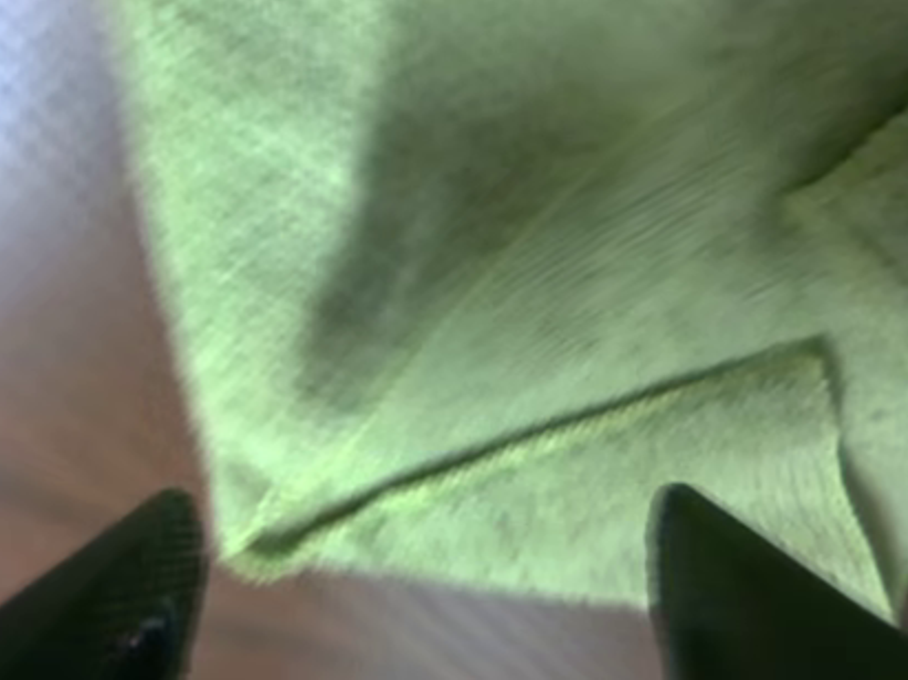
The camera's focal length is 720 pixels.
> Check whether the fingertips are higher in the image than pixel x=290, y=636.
yes
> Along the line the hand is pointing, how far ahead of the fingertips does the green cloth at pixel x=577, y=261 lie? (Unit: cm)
4.9
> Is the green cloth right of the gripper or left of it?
right
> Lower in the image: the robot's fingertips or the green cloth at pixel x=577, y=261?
the robot's fingertips
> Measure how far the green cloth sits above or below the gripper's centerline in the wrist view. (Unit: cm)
up 2.0
